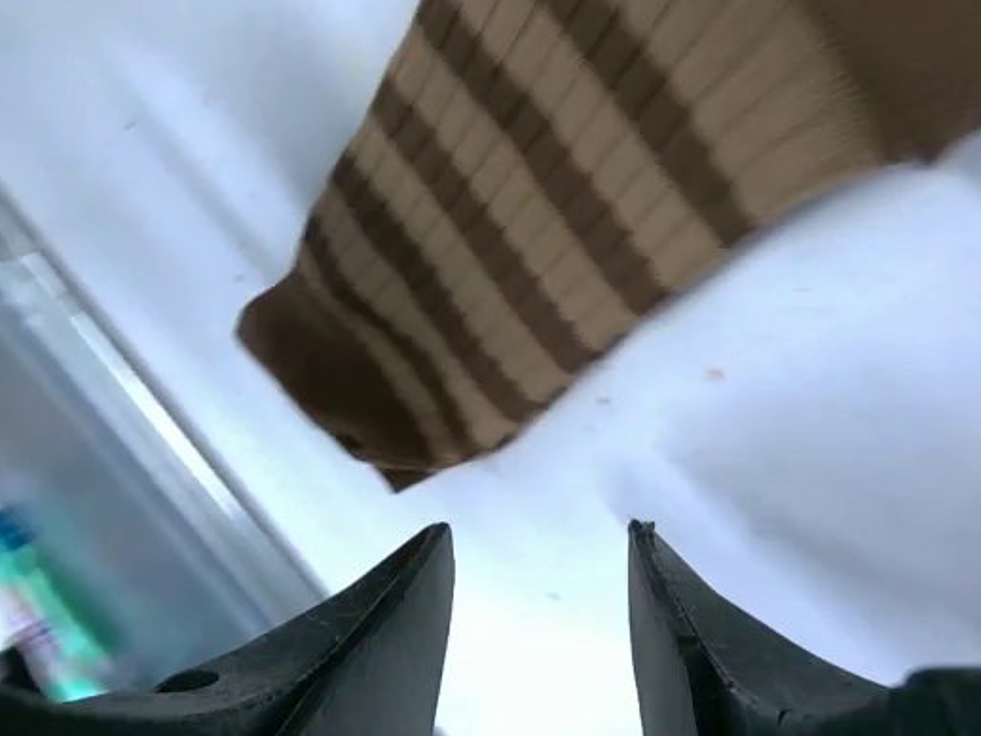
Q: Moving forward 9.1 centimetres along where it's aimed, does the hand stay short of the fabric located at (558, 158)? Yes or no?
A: no
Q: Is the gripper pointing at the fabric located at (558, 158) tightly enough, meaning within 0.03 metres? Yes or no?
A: no
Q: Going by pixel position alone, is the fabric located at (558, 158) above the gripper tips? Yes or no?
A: yes
